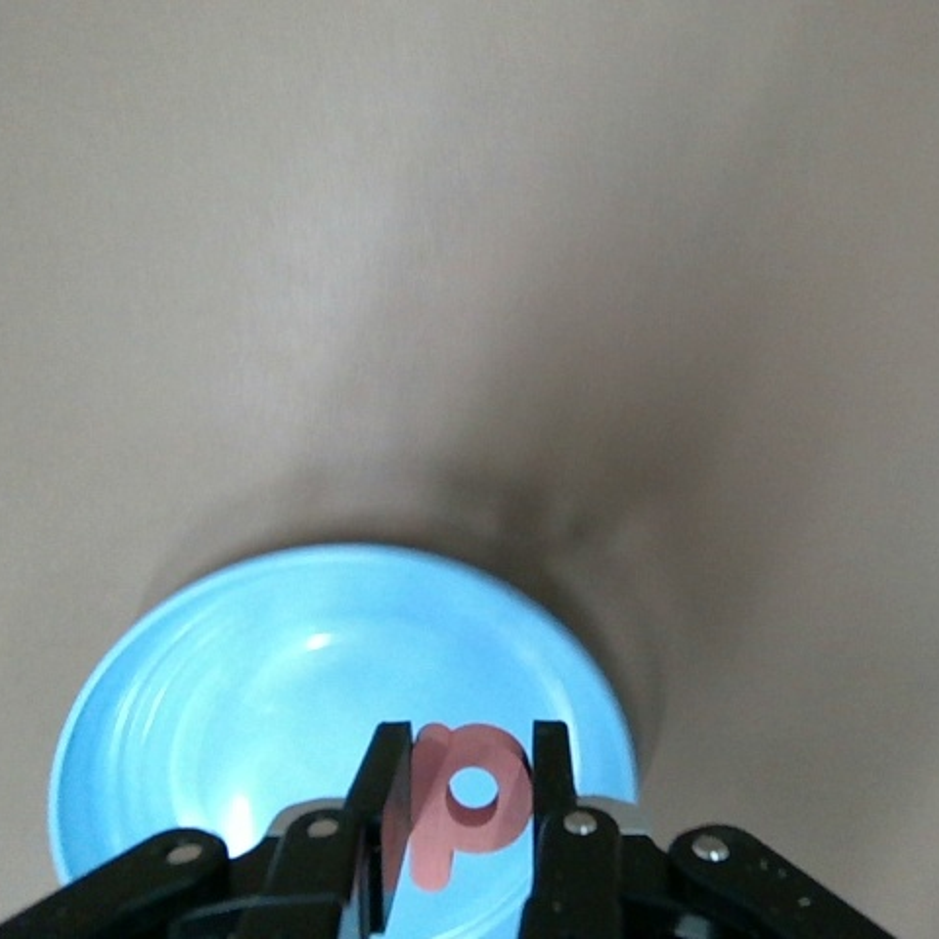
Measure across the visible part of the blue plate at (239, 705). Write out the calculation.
Physical span ≈ 17.5 cm
Edges: (63, 732), (587, 656)
Apparent span = √((587 - 63)² + (732 - 656)²) = 529 px
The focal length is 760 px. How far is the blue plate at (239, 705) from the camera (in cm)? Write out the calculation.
Depth = focal length · physical span / apparent span = 760 · 17.5 / 529 = 25.1 cm
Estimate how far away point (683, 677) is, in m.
0.284
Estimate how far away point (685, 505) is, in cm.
27.1
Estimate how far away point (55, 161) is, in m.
0.233
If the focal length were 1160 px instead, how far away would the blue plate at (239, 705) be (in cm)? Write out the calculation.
Depth = focal length · physical span / apparent span = 1160 · 17.5 / 529 = 38.4 cm
